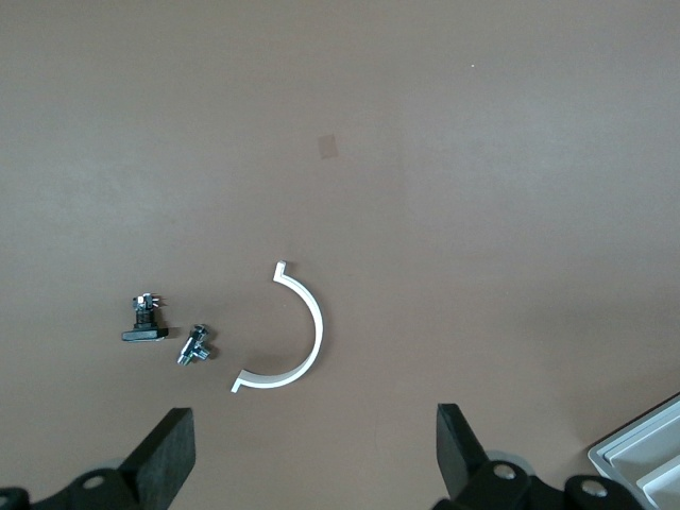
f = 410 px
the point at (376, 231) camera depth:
0.557 m
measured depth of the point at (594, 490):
0.093 m
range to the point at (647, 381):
0.568 m
